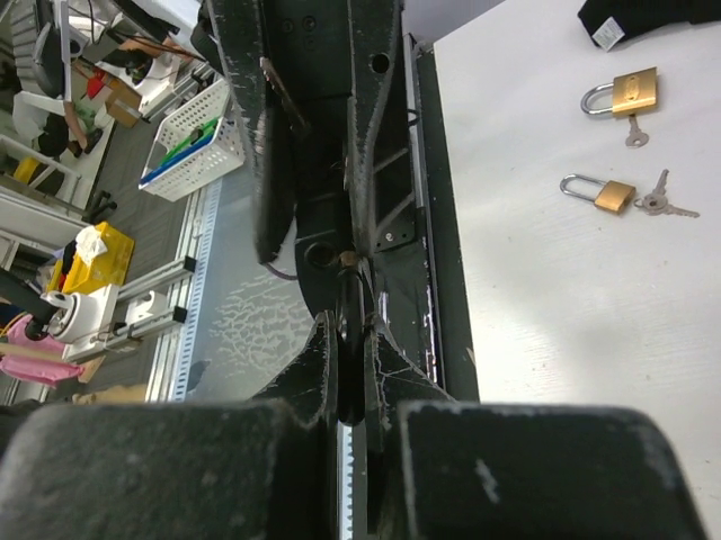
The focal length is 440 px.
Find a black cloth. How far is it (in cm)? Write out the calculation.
Location: (53, 141)
Edges: (46, 156), (64, 118)
Apparent size = sqrt((64 - 46)**2 + (156 - 118)**2) = 42 px
Physical size ~ 40.2 cm
Distance = focal length * physical size / apparent size = 440 * 40.2 / 42 = 421.1 cm
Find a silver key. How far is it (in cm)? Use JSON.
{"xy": [637, 137], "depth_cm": 45.0}
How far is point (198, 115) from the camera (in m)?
1.040
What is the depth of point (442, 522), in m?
0.030
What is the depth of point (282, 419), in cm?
3.4
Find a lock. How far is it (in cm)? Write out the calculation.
Location: (614, 197)
Edges: (563, 179), (630, 202)
Apparent size = sqrt((630 - 563)**2 + (202 - 179)**2) = 71 px
Physical size ~ 7.4 cm
Distance = focal length * physical size / apparent size = 440 * 7.4 / 71 = 45.9 cm
